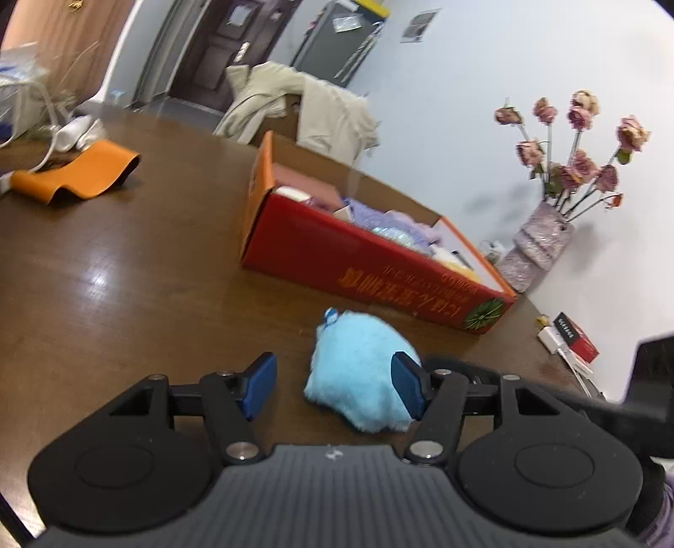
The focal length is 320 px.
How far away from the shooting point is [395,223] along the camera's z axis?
42.0 centimetres

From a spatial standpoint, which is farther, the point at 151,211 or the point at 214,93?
the point at 214,93

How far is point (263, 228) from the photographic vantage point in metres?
0.230

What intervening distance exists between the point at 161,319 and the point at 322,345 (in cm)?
10.1

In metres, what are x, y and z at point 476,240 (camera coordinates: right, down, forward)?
(0.489, -0.143, 1.018)

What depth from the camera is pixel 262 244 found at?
23.9cm

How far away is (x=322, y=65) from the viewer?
243.6 cm

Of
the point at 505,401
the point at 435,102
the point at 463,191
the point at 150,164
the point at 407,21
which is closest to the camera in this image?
the point at 505,401

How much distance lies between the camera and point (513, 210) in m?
0.894

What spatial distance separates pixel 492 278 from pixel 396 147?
1425 millimetres

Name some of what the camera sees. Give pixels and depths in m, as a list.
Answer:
- table (105, 274): 0.168 m

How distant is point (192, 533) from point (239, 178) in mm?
417

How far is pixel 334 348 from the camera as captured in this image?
0.177m

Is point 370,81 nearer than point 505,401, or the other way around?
point 505,401

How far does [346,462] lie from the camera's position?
5.6 cm

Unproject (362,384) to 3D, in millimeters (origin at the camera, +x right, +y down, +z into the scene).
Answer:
(14, 56, 165)

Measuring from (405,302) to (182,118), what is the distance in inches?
148.14

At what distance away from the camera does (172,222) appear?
249 mm
